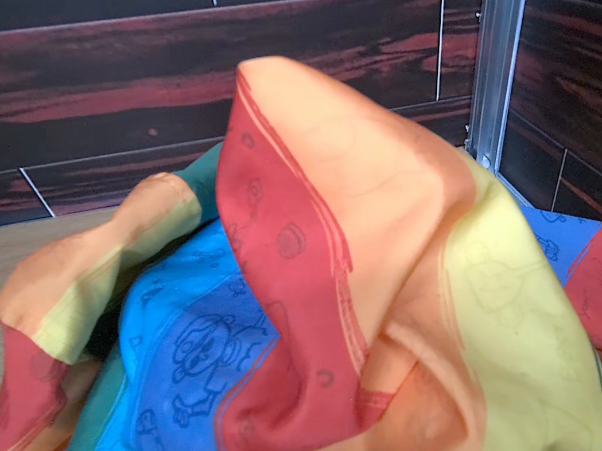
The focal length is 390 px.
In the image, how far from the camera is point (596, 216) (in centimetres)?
30.2

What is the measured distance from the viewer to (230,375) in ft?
0.46

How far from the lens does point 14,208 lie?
0.47 metres

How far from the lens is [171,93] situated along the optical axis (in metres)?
0.42

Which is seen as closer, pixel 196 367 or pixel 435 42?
pixel 196 367

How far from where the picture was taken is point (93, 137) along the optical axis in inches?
17.31

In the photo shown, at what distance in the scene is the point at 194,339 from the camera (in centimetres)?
15.9

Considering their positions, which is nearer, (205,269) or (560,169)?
(205,269)

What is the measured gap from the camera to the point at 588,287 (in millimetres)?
198

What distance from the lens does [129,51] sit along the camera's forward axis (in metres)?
0.40

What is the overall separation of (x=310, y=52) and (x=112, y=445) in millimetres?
360

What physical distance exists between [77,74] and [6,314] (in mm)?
285

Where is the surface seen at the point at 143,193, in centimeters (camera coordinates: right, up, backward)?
(-7.8, 1.4, -21.9)

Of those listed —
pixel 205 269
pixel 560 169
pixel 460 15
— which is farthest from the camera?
pixel 460 15

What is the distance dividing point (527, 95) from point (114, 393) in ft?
1.41

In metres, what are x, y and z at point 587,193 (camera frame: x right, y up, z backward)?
(0.259, 0.027, -0.311)

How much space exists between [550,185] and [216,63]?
356 millimetres

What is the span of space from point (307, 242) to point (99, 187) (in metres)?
0.41

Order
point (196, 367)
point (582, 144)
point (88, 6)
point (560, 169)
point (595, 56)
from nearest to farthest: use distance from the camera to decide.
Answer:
point (196, 367)
point (595, 56)
point (582, 144)
point (560, 169)
point (88, 6)

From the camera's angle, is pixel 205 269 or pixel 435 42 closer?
pixel 205 269

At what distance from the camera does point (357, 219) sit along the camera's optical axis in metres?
0.12

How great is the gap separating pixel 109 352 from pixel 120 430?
0.139ft

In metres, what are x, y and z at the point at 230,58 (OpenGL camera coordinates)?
(-0.063, 0.152, -0.411)
